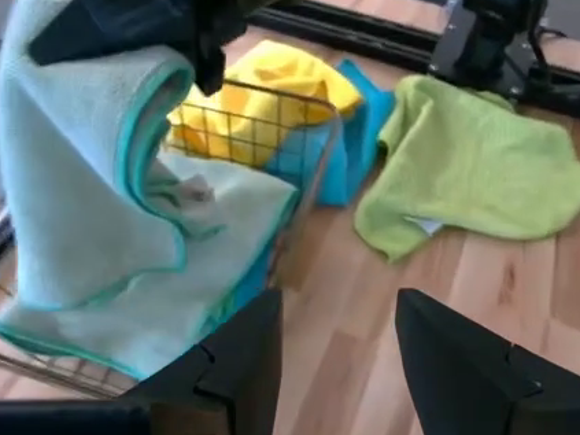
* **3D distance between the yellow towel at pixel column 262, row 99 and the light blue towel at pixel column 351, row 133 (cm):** 11.3
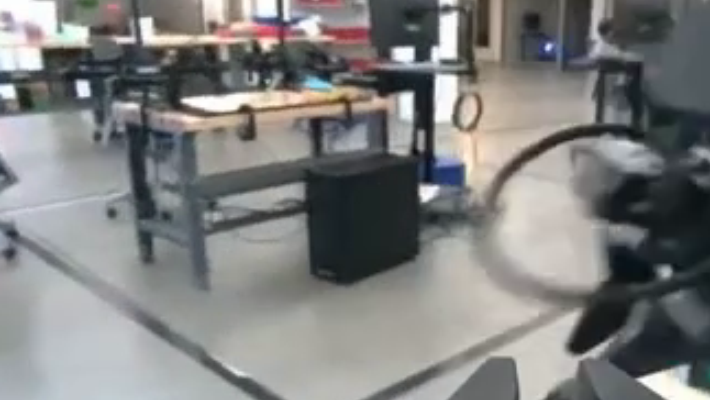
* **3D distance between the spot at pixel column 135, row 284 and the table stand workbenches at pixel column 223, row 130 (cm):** 91.3
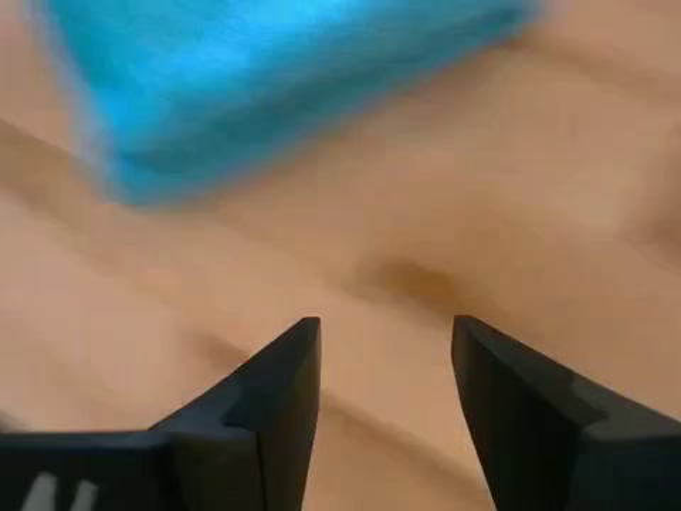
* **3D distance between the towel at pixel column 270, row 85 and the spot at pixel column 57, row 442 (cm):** 14.2
